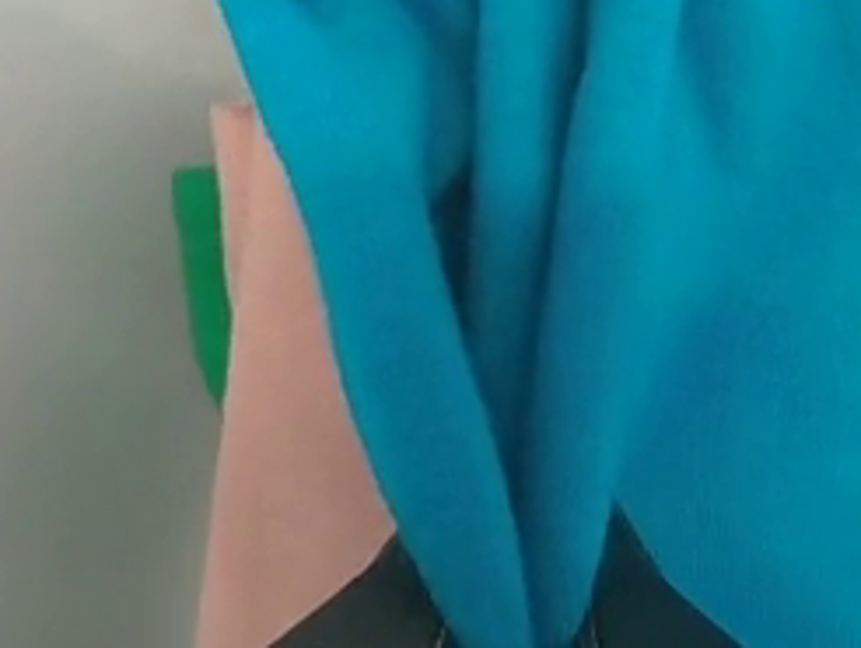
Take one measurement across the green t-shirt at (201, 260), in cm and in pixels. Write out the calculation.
Physical size ≈ 5.3 cm
Opposite edges: (193, 166), (214, 399)
Apparent size = √((214 - 193)² + (399 - 166)²) = 234 px
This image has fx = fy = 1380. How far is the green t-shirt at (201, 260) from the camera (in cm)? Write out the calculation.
Distance = focal length · physical size / apparent size = 1380 · 5.3 / 234 = 31.3 cm
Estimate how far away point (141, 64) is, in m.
0.299
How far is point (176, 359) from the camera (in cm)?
31.4
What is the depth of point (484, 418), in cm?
10.9
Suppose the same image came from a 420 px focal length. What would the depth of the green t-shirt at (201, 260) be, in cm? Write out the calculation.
Distance = focal length · physical size / apparent size = 420 · 5.3 / 234 = 9.5 cm
